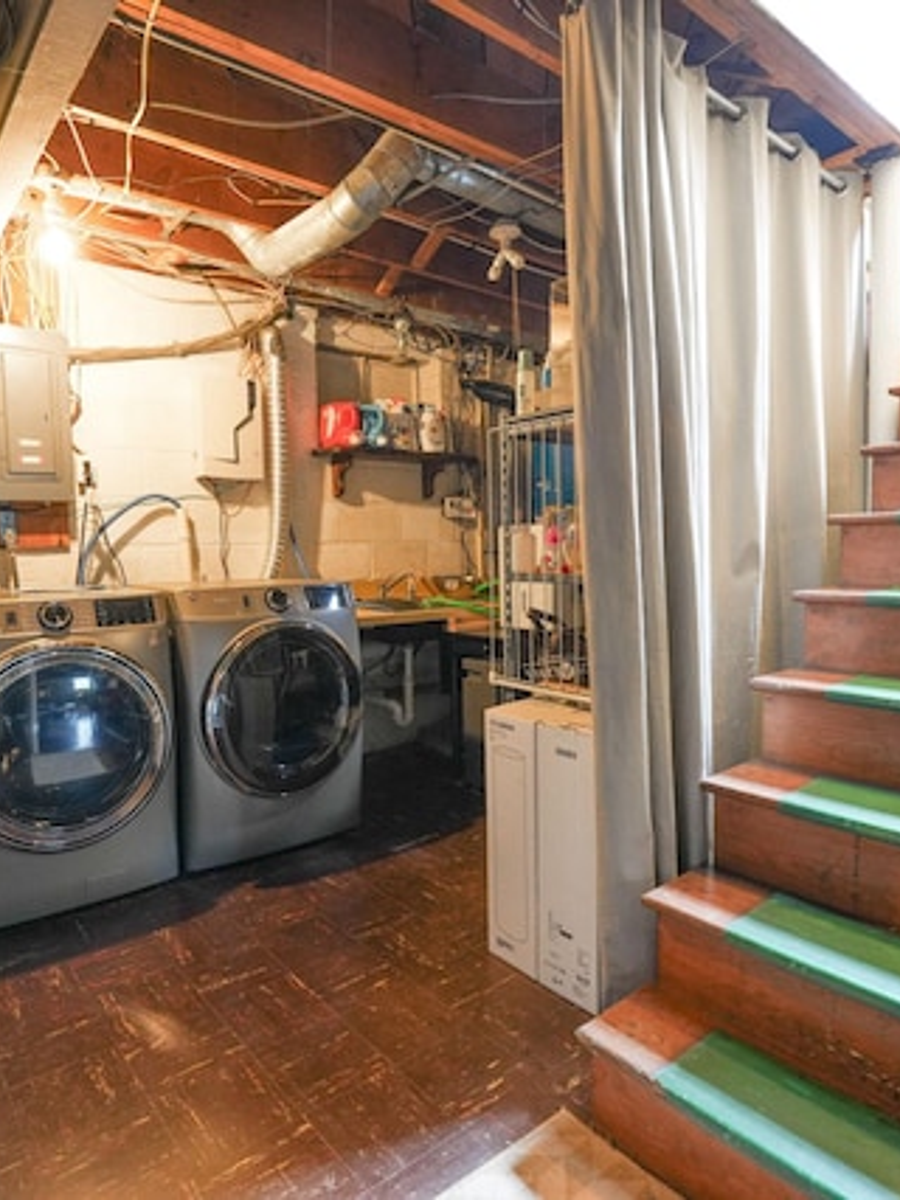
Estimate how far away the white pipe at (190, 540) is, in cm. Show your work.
Edges: (187, 507), (196, 582)
Real span ≈ 35.9 cm
Span in the image = √((196 − 187)² + (582 − 507)²) = 76 px
Focal length ≈ 730 px
Distance = focal length × real span / span in the image = 730 × 35.9 / 76 = 344.8 cm
